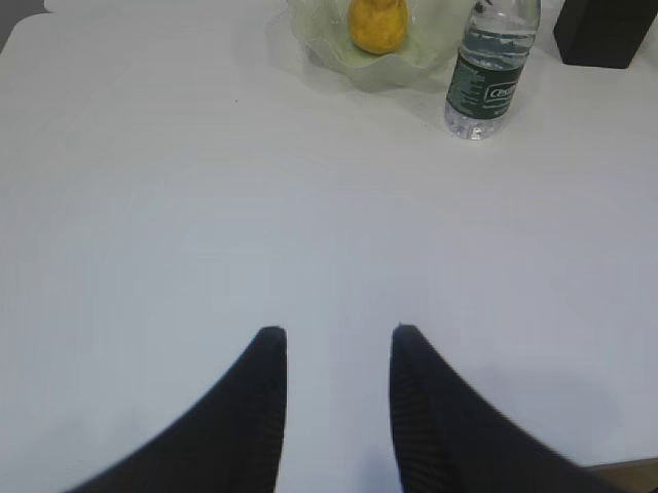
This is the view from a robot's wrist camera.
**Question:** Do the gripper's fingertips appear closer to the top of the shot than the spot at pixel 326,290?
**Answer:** no

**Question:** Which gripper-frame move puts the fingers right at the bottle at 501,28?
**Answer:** right 135 mm; up 78 mm; forward 344 mm

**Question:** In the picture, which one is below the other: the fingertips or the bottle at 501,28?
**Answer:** the fingertips

